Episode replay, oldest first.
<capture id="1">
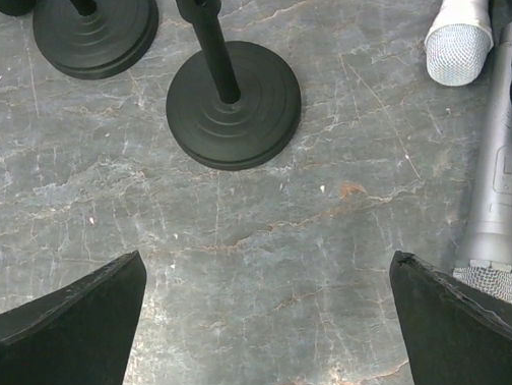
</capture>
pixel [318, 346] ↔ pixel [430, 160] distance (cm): 17.0
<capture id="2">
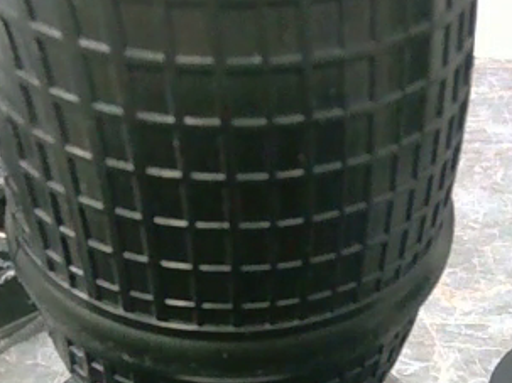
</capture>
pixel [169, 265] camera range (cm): 6.4
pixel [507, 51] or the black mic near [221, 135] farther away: pixel [507, 51]
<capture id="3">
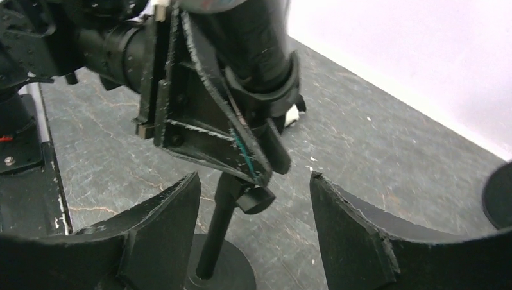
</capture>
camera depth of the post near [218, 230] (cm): 23.5
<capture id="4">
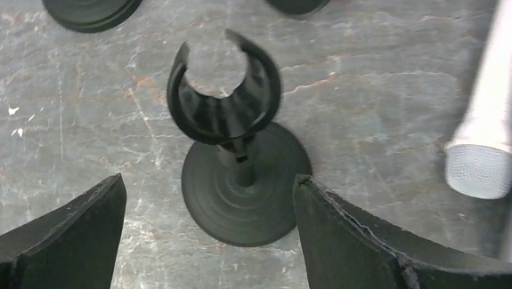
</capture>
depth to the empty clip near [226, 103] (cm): 14.8
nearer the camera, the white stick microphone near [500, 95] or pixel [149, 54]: white stick microphone near [500, 95]
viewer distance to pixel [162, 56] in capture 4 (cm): 36.7
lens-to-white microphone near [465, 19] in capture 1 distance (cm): 32.5
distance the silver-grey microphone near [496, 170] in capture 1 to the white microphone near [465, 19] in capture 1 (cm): 11.6
